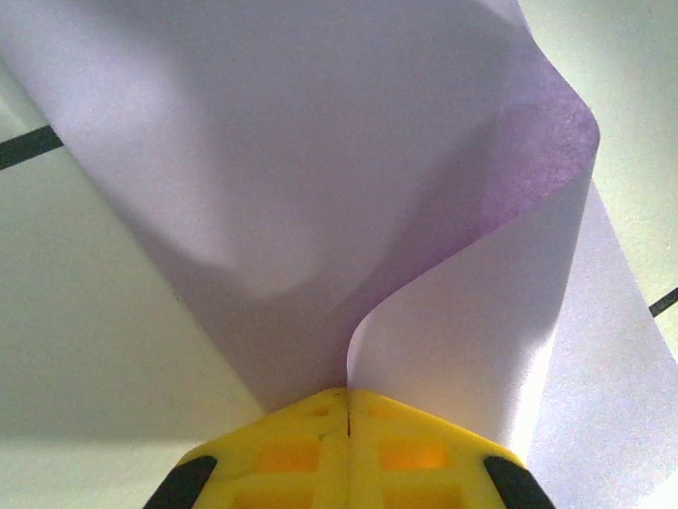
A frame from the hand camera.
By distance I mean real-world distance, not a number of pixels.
- the spot at (19,355) → the spot at (556,334) length: 119 millimeters
- the spot at (185,403) distance from viewpoint: 85 millimeters
- the spot at (556,334) vs the spot at (19,355) nearer camera: The spot at (19,355)
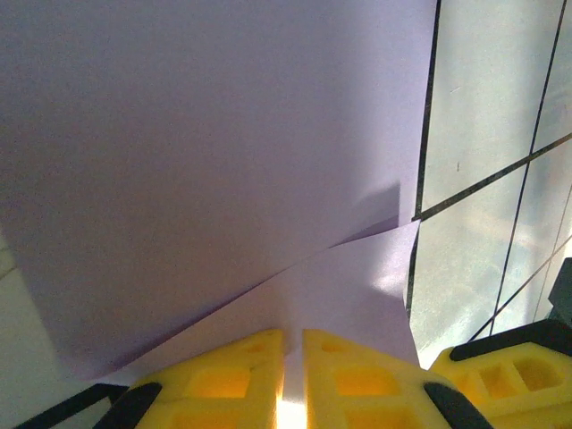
- the spot at (86,396) → the spot at (367,151) length: 83 millimeters
- the spot at (86,396) distance from viewpoint: 64 millimeters
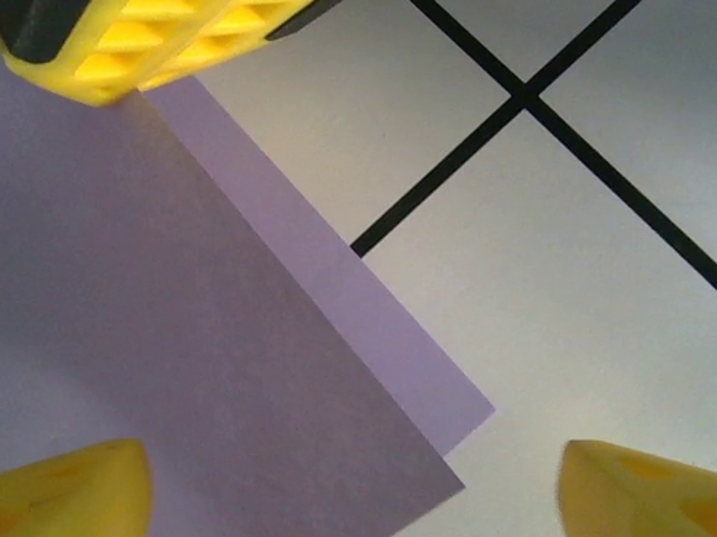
- the spot at (710,523) → the spot at (340,8) length: 121 millimeters
- the spot at (252,13) distance from viewpoint: 91 millimeters
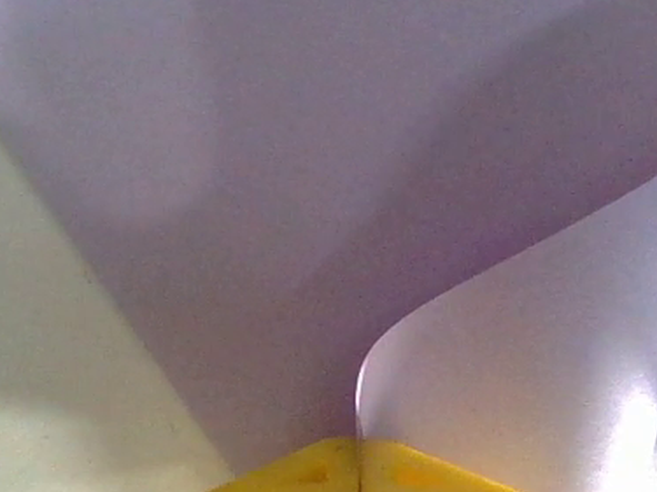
- the spot at (151,23) → the spot at (69,25) length: 10 millimeters
- the spot at (247,81) distance from viewpoint: 92 millimeters
